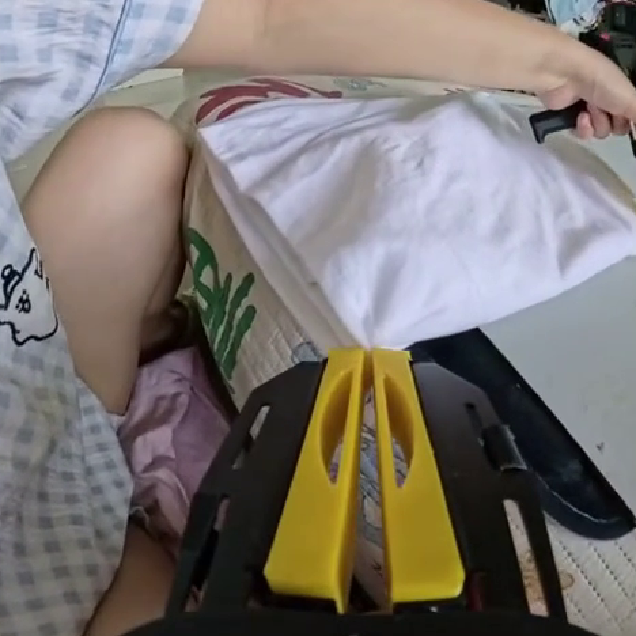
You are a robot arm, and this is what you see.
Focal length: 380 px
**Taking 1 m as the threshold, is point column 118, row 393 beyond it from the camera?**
no

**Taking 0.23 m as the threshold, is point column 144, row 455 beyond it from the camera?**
yes

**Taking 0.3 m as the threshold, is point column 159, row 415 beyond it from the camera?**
yes

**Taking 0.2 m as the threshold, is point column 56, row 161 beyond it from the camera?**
yes

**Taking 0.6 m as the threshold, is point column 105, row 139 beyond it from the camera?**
no

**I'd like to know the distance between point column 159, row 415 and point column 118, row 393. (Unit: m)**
0.077

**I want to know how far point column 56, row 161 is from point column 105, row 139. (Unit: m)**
0.064

